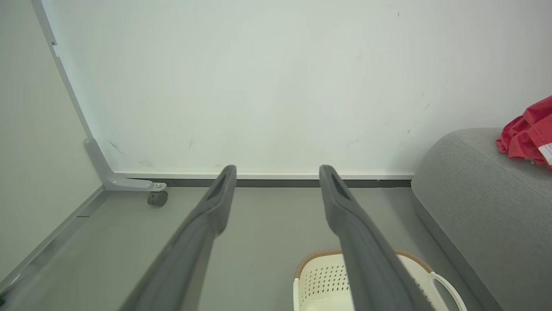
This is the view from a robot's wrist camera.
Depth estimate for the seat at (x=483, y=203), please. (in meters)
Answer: Roughly 0.459 m from the viewpoint.
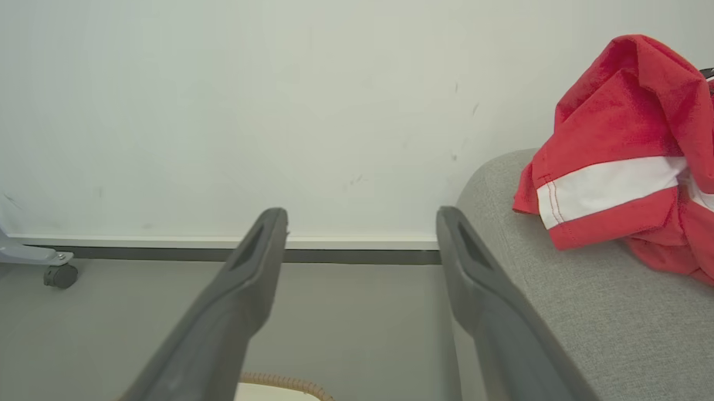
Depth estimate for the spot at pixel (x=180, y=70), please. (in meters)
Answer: Roughly 0.676 m from the viewpoint.
